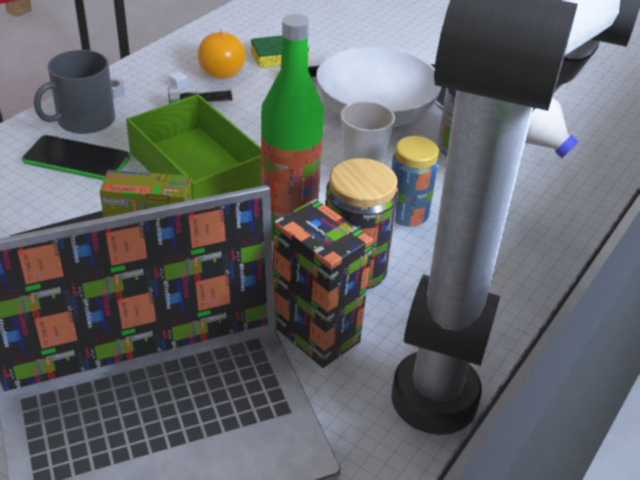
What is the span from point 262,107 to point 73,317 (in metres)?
0.333

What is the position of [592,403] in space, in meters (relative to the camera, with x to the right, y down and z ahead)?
(0.288, 0.173, 0.887)

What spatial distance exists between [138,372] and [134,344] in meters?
0.032

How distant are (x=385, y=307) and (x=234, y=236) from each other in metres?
0.238

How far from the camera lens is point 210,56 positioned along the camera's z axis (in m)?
1.362

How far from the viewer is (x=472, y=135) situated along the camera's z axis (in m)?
0.606

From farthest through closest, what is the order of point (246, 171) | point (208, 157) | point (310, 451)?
point (208, 157) → point (246, 171) → point (310, 451)

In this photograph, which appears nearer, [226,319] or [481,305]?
[481,305]

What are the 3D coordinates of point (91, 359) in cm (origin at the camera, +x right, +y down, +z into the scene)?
(-24.5, 12.8, 90.1)

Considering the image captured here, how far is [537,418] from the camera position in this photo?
514 mm

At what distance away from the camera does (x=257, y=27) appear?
5.103ft

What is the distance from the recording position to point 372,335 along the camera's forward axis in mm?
994

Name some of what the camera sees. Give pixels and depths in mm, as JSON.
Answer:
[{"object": "laptop", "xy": [152, 351], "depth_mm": 927}, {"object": "phone", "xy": [75, 157], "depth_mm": 1214}]

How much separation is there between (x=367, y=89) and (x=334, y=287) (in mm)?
606

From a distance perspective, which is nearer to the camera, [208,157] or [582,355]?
[582,355]

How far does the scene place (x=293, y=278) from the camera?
91.2cm

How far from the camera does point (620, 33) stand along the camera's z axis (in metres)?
0.792

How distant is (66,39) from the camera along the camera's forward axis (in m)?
2.855
